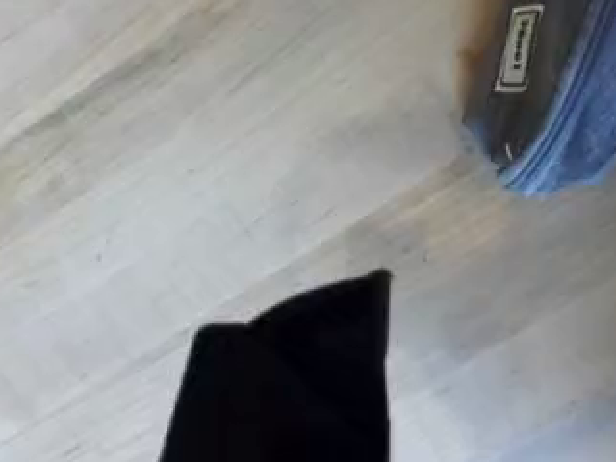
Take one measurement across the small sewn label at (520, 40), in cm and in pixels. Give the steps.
Real span ≈ 3.7 cm
Edges: (509, 90), (528, 6)
Apparent span = sqrt((528 - 509)^2 + (90 - 6)^2) = 86 px
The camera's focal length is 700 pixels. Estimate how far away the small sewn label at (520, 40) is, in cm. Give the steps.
Distance from the camera = focal length * real span / apparent span = 700 * 3.7 / 86 = 30.1 cm
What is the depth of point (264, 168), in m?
0.368
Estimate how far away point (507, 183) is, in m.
0.323
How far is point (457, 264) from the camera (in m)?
0.362
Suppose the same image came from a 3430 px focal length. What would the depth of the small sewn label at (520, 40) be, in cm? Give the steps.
Distance from the camera = focal length * real span / apparent span = 3430 * 3.7 / 86 = 147.6 cm
